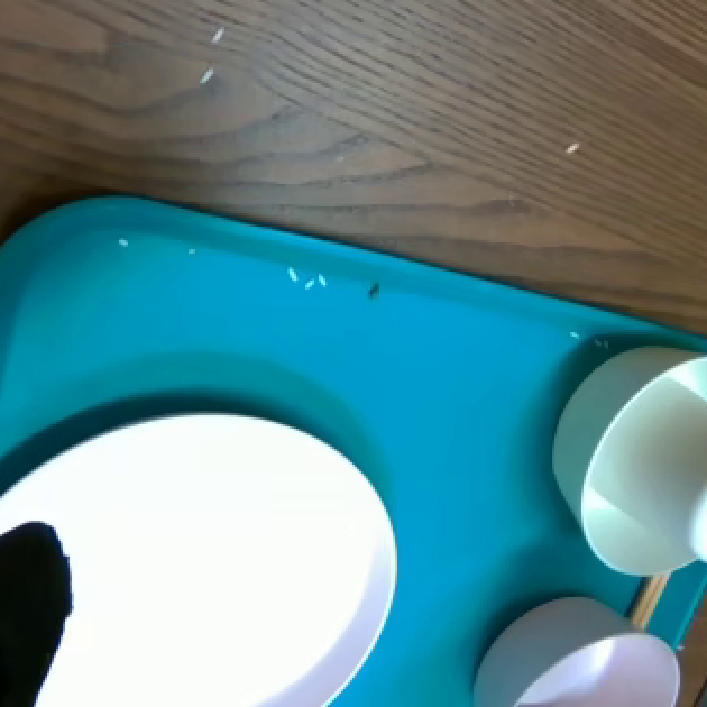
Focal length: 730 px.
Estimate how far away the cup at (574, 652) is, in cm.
39.7
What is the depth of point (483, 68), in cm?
30.2
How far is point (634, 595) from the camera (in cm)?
44.1
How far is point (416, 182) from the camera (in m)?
0.306
